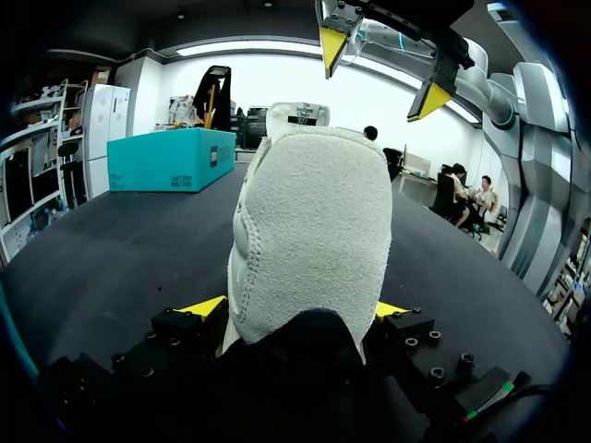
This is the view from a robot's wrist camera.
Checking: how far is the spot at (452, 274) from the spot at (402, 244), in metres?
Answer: Around 0.096 m.
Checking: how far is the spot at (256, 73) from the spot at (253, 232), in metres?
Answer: Around 3.419 m.
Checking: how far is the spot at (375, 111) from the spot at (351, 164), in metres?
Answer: Around 3.560 m.
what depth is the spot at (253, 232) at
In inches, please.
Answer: It's about 2.6 in away.
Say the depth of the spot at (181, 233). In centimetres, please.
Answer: I'd say 22.4 cm.
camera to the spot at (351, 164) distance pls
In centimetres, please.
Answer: I'd estimate 6.2 cm.
